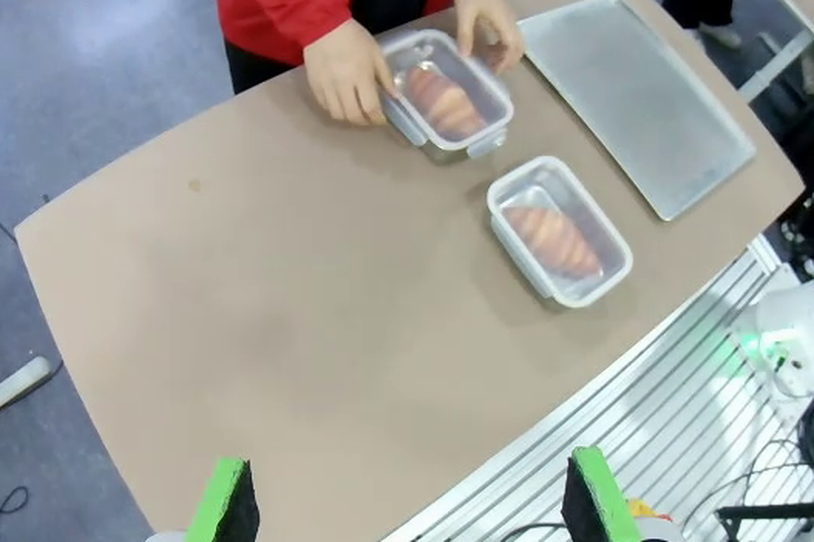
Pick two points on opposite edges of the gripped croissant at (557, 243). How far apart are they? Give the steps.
Physical size ≈ 11.5 cm
Edge pixels: (529, 206), (581, 275)
Apparent size = √((581 - 529)² + (275 - 206)²) = 86 px
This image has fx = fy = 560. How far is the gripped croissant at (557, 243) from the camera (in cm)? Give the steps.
Depth = focal length · physical size / apparent size = 560 · 11.5 / 86 = 74.9 cm
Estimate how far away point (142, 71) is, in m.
1.708
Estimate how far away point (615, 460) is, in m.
0.814
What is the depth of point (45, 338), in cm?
143.3
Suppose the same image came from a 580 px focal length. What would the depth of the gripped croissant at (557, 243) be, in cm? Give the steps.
Depth = focal length · physical size / apparent size = 580 · 11.5 / 86 = 77.6 cm
